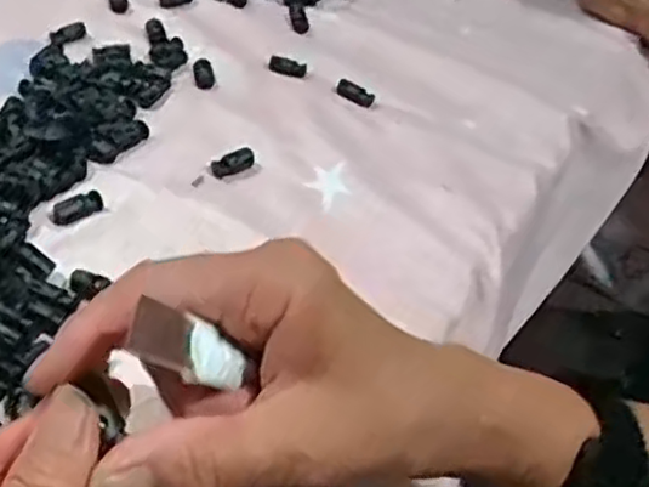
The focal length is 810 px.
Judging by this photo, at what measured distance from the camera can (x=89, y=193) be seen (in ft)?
1.47

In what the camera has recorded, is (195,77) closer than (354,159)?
No

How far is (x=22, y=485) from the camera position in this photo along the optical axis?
20.3 cm

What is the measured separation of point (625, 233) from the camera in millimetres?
665

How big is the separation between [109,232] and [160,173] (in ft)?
0.20

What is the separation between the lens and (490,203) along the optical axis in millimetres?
485

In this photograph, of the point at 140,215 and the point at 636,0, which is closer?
the point at 140,215

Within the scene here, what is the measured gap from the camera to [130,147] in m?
0.49

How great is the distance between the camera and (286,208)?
483mm

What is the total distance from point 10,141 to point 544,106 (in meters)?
0.35

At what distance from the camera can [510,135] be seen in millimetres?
538

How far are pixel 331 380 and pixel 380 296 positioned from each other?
211 mm

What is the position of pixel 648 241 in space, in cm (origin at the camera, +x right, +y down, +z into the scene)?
(25.6, -0.2, 65.9)

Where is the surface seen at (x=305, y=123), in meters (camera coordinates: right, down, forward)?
(-0.013, -0.079, 0.531)

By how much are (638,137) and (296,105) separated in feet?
0.82

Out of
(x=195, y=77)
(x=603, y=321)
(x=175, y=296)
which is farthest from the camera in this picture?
(x=603, y=321)

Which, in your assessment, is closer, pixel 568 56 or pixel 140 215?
pixel 140 215

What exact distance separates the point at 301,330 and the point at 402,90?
362 mm

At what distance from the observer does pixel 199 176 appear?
18.95 inches

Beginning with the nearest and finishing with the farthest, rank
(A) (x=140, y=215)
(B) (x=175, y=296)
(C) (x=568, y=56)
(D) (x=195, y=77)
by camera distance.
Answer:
(B) (x=175, y=296)
(A) (x=140, y=215)
(D) (x=195, y=77)
(C) (x=568, y=56)

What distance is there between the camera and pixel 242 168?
0.49 metres

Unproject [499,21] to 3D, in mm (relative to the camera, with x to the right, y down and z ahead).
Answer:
(142, -181, 670)

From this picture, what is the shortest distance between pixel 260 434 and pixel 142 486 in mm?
35
